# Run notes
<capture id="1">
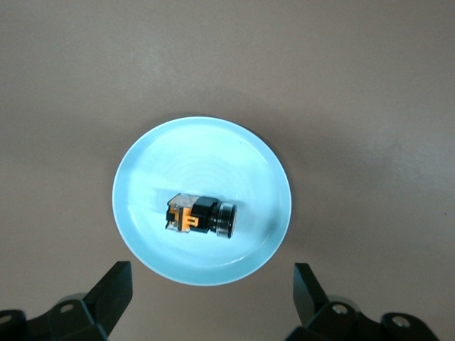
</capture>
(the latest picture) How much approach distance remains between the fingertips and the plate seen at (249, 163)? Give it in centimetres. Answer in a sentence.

That'd be 12.4 cm.

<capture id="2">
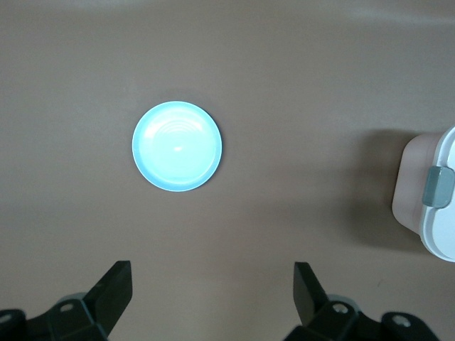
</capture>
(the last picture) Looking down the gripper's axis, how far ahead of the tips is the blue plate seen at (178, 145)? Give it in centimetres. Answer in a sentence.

I'd say 42.0 cm.

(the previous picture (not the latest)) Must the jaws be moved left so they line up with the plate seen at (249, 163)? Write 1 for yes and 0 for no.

0

